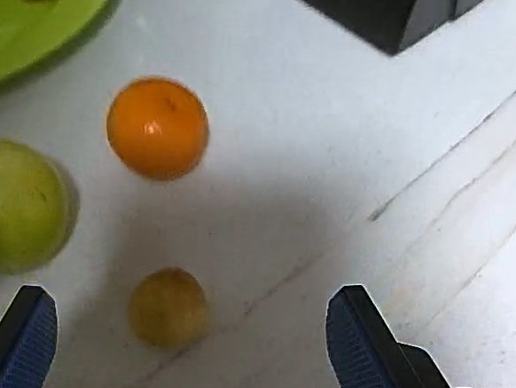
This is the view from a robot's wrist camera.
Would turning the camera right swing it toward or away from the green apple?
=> Away from
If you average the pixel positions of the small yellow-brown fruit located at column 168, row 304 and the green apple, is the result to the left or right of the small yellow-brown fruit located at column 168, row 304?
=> Left
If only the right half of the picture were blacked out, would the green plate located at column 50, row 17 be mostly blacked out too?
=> No
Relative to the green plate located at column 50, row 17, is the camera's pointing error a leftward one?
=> No
